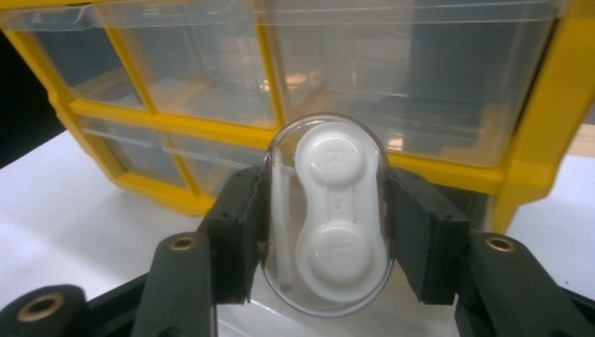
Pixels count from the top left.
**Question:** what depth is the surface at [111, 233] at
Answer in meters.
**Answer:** 0.320 m

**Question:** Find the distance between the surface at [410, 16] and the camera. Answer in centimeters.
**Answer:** 11.9 cm

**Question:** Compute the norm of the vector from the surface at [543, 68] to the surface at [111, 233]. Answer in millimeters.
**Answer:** 369 mm

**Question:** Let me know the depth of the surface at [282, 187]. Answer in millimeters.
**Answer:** 85 mm

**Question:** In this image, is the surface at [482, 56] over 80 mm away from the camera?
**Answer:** yep

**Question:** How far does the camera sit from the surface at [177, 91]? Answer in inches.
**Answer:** 8.7 in

